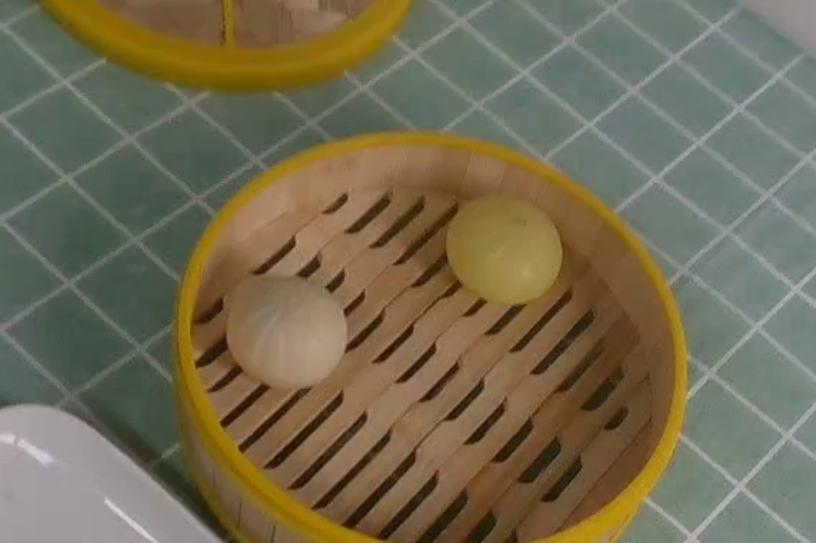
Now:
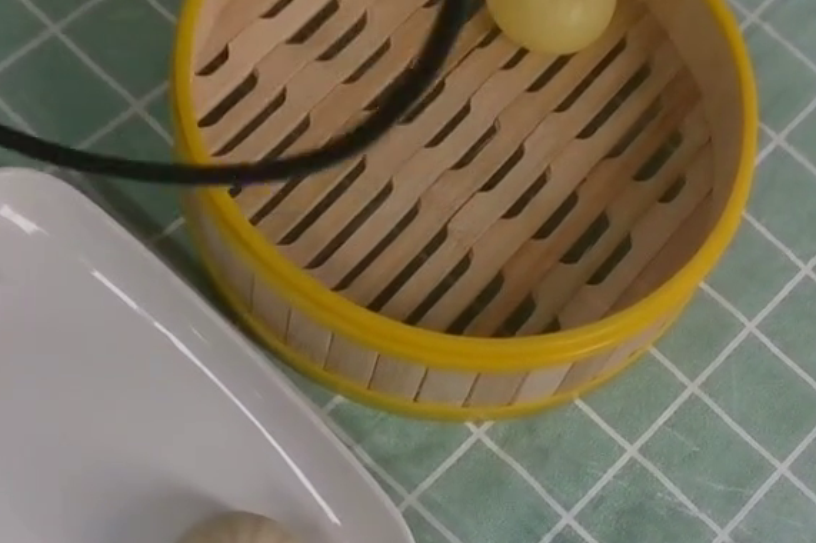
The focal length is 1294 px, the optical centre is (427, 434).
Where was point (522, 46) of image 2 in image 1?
[480, 297]
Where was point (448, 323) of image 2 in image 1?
[416, 538]
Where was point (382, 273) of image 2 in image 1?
[357, 493]
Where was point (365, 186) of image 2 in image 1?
[342, 417]
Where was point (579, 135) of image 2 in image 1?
[533, 371]
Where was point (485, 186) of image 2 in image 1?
[449, 416]
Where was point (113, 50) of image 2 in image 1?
[119, 300]
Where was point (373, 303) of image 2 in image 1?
[349, 520]
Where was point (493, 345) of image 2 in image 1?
out of view
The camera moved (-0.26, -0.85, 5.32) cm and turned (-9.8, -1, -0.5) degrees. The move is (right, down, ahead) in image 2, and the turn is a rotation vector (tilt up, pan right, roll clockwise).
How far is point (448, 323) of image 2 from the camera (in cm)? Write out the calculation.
Same point in image 1: (416, 538)
Lens distortion: small
With the camera's turn undone = (416, 538) rotated by (9.8, 1, 0.5) degrees = (439, 316)
Parallax in x = 439 − 448 = -9 px, too small to triangulate
Estimated depth ≈ 49.7 cm
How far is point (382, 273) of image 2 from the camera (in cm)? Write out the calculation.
Same point in image 1: (357, 493)
Lens distortion: small
With the camera's turn undone = (357, 493) rotated by (9.8, 1, 0.5) degrees = (380, 270)
Parallax in y = 270 − 273 = -3 px, too small to triangulate
Estimated depth ≈ 50.1 cm
